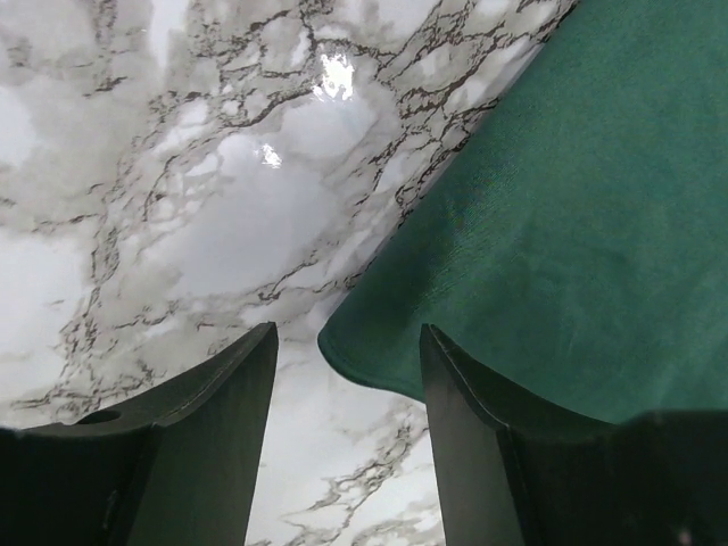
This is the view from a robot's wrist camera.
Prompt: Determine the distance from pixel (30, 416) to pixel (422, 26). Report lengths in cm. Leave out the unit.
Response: 25.3

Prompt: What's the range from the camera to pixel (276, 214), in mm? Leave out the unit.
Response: 170

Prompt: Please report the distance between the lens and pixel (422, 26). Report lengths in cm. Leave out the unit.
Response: 14.1

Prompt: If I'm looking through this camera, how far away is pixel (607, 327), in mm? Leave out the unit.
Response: 186

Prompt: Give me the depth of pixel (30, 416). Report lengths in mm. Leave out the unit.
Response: 222

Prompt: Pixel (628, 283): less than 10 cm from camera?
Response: No.

